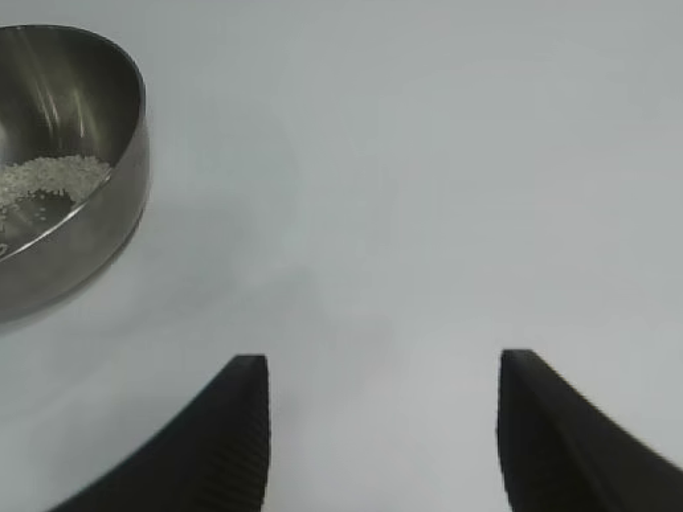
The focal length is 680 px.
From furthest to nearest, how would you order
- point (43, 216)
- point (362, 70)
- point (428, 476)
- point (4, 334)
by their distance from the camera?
point (362, 70)
point (43, 216)
point (4, 334)
point (428, 476)

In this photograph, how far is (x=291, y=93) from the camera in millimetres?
494

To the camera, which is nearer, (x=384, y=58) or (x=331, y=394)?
(x=331, y=394)

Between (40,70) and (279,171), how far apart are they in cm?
16.1

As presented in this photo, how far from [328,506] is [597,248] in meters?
0.207

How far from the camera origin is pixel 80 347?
1.198 ft

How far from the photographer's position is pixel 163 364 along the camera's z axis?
0.356 m

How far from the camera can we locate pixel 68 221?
12.55 inches

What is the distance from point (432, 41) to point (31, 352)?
358mm

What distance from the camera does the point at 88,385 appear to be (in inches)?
13.79

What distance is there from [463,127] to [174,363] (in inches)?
9.66

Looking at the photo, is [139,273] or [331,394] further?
[139,273]

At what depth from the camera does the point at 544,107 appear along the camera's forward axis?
0.467 meters

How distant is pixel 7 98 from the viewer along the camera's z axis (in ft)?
1.442

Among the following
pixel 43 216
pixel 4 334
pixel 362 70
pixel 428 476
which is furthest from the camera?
pixel 362 70

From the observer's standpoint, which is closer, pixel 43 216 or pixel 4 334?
pixel 4 334

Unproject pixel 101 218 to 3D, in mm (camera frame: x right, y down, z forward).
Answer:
(-119, -19, 343)

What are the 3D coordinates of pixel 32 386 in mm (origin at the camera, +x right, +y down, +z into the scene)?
(-154, 65, 352)

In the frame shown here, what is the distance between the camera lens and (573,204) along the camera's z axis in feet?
1.342

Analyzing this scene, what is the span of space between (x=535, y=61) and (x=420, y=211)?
0.179 m

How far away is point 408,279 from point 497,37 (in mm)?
251

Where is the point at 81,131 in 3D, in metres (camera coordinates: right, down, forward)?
(-0.167, -0.080, 0.444)

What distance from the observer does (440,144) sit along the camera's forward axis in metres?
0.450
